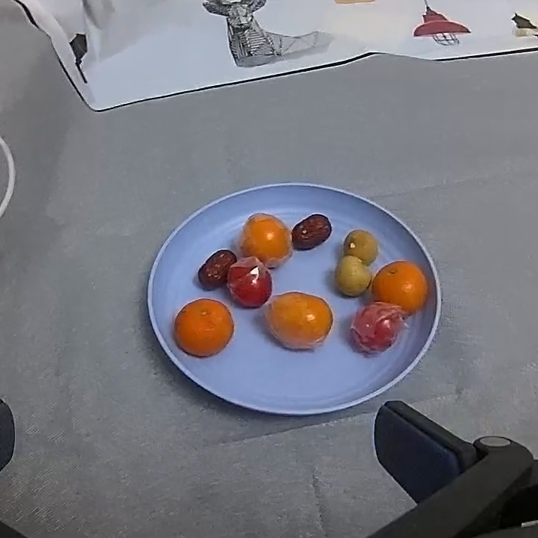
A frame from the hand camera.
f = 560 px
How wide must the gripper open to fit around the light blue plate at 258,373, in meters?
about 0.196 meters
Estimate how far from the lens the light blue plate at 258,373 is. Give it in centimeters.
about 34.8 centimeters
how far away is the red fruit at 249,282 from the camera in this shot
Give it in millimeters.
about 369 millimeters
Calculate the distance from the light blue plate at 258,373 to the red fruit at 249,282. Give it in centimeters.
about 6.1 centimeters
